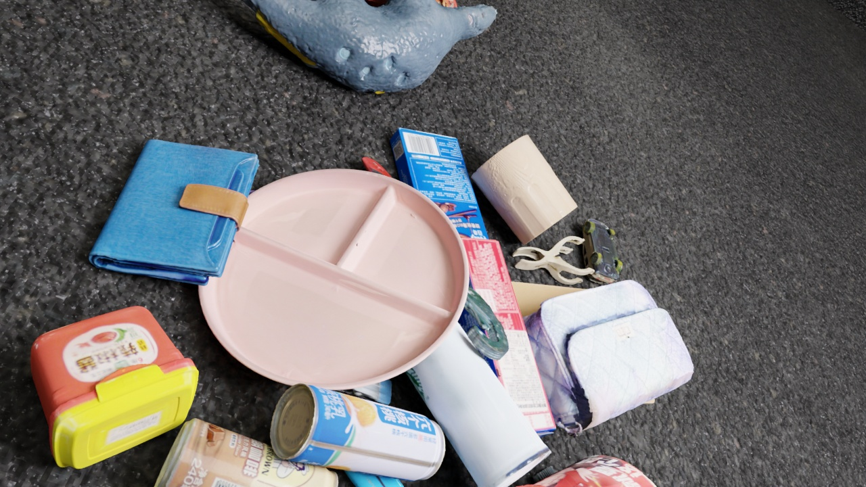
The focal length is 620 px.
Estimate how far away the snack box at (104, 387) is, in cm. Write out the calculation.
Edge pixels: (43, 413), (193, 362)
True size ≈ 10.9 cm
Size in the image = √((193 − 43)² + (413 − 362)²) = 158 px
Distance = focal length × true size / size in the image = 620 × 10.9 / 158 = 42.8 cm
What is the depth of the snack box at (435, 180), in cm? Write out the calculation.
Edge pixels: (398, 128), (487, 238)
True size ≈ 16.3 cm
Size in the image = √((487 − 398)² + (238 − 128)²) = 141 px
Distance = focal length × true size / size in the image = 620 × 16.3 / 141 = 71.7 cm
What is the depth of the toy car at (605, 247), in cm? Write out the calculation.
Edge pixels: (593, 219), (608, 283)
True size ≈ 8.6 cm
Size in the image = √((608 − 593)² + (283 − 219)²) = 66 px
Distance = focal length × true size / size in the image = 620 × 8.6 / 66 = 80.8 cm
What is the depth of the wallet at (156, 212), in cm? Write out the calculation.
Edge pixels: (196, 145), (151, 277)
True size ≈ 11.8 cm
Size in the image = √((196 − 151)² + (277 − 145)²) = 139 px
Distance = focal length × true size / size in the image = 620 × 11.8 / 139 = 52.6 cm
